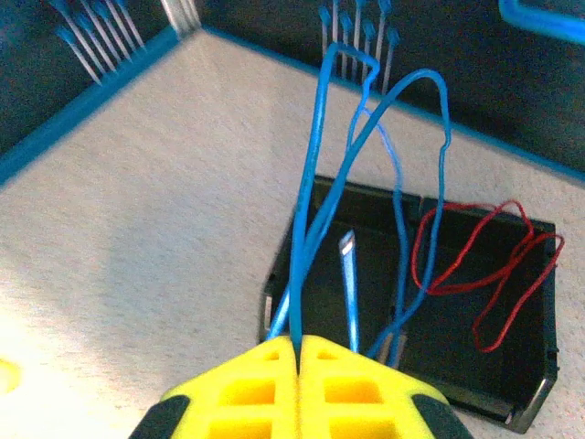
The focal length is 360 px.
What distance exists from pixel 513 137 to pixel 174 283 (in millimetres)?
479

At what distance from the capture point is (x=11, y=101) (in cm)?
54.0

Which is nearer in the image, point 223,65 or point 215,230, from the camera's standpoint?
point 215,230

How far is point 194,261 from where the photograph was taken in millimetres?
436

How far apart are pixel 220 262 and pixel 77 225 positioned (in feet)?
0.71

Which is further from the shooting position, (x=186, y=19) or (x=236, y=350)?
(x=186, y=19)

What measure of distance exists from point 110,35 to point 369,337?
640 millimetres

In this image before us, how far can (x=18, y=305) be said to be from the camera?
1.411 ft

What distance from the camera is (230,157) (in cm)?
51.1

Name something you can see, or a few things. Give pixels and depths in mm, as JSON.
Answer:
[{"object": "bin", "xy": [484, 408], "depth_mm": 298}]

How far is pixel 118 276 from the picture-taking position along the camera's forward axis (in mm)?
436

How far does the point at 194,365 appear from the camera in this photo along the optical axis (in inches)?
14.78

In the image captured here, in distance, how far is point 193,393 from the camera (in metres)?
0.07

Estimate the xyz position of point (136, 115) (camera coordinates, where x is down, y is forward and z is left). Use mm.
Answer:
(-174, 577, 255)

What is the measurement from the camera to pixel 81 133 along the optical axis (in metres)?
0.57

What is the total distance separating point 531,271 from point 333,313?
19.3 cm

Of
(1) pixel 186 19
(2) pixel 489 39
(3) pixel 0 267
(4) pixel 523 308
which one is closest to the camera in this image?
(4) pixel 523 308

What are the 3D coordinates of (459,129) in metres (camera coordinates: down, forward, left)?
(-0.133, 0.505, -0.235)
